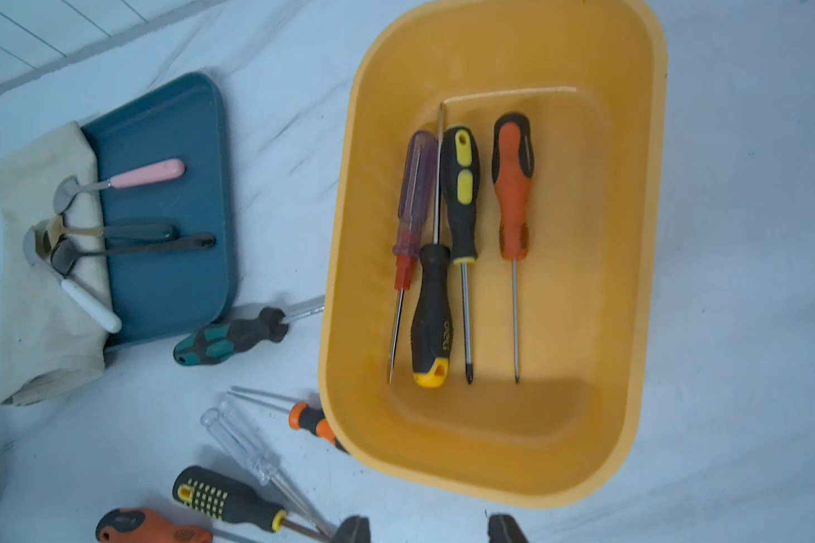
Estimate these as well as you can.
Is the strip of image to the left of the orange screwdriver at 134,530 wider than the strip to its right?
no
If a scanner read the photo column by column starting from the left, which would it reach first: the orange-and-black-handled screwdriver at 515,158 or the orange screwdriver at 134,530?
the orange screwdriver
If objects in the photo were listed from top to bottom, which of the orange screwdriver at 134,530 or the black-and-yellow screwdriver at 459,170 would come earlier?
the black-and-yellow screwdriver
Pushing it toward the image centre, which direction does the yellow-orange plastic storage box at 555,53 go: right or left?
left
